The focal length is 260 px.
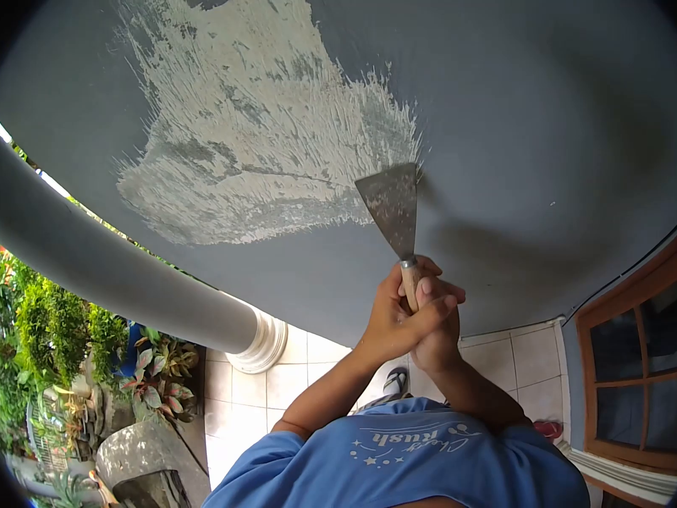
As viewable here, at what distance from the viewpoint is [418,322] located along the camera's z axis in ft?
0.764

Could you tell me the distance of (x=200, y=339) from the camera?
136.5 cm

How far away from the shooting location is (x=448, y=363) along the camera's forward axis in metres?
0.246

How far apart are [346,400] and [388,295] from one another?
0.165 meters

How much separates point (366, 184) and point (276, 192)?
3.86 inches

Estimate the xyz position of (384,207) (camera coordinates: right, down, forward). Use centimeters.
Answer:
(4.1, -4.2, 23.1)

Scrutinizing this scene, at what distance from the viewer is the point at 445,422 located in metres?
0.256

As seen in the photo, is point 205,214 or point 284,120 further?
point 205,214

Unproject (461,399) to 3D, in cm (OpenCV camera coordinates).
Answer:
(16.0, 19.1, 27.4)

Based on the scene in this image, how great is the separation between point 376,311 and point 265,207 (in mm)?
167

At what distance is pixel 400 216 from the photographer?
0.238m

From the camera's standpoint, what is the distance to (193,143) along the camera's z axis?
0.189 metres

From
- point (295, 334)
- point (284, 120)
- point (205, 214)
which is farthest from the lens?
point (295, 334)

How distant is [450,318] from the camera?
240mm

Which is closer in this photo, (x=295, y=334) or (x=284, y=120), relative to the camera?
(x=284, y=120)

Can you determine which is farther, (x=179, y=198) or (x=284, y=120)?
(x=179, y=198)

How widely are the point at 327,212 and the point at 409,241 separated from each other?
10.0cm

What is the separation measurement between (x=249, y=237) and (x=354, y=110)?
0.225m

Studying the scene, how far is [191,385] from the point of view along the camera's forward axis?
155.1cm

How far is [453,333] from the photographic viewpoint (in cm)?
24.5

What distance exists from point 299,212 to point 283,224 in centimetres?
3.2

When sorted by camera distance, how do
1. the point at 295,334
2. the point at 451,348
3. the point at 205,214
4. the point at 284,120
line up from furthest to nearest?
the point at 295,334 > the point at 205,214 > the point at 451,348 > the point at 284,120

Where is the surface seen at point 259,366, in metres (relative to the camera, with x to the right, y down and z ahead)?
(-0.508, 0.708, 1.489)
